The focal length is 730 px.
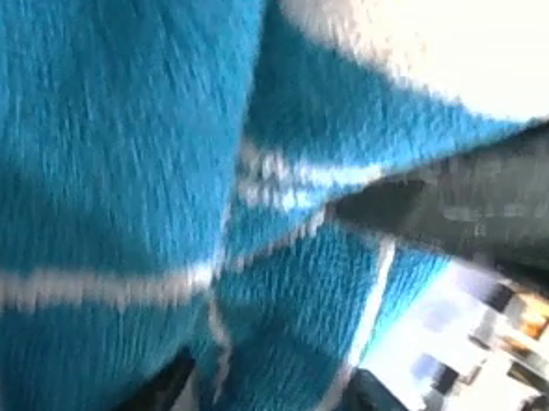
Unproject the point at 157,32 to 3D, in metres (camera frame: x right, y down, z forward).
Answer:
(-0.014, -0.020, 0.089)

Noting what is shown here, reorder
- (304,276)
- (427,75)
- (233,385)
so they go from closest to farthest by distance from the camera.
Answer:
(427,75) → (304,276) → (233,385)

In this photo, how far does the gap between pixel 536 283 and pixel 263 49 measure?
0.060 meters

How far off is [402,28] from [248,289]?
0.149ft

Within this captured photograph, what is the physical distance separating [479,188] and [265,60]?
3.7 cm

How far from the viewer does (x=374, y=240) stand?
0.391ft

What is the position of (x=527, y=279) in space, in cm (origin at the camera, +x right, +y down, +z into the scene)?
(4.2, 1.2, 11.9)

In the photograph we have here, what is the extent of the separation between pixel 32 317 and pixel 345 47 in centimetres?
5.6

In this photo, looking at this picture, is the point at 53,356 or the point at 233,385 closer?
the point at 53,356

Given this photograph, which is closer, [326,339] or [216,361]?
[326,339]

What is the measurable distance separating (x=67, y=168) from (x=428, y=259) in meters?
0.061

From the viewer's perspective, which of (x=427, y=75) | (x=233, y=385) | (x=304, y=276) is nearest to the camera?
(x=427, y=75)

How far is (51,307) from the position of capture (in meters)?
0.102

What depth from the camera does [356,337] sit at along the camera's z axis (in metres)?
0.111

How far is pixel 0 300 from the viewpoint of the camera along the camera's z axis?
3.88 inches

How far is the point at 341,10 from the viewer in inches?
3.36

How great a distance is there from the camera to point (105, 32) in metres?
0.087

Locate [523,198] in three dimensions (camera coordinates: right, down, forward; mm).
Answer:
(37, -1, 108)

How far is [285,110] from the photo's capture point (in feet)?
0.324

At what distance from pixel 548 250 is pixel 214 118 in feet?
0.192

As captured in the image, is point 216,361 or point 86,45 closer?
point 86,45

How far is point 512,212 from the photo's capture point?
0.365ft

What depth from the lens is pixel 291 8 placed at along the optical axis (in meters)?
0.089
